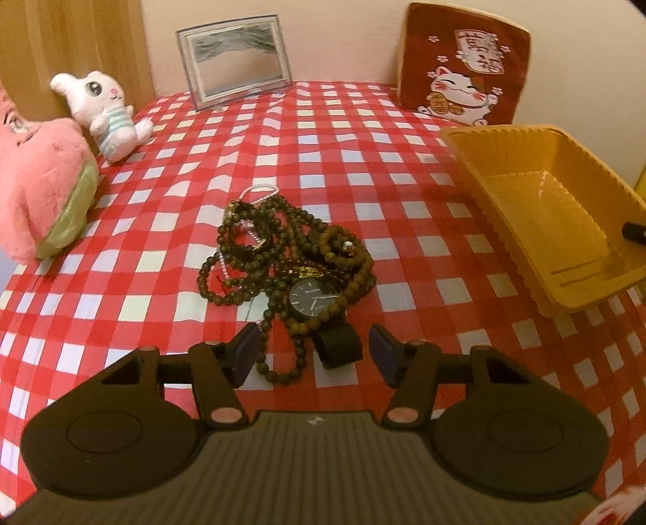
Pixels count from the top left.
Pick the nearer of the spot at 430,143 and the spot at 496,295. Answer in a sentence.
The spot at 496,295 is closer.
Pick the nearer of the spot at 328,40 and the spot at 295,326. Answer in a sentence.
The spot at 295,326 is closer.
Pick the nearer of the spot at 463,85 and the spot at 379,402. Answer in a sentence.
The spot at 379,402 is closer.
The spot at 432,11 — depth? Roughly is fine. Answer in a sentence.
That's 35 centimetres.
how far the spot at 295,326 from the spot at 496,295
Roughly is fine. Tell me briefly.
Looks like 18 centimetres.
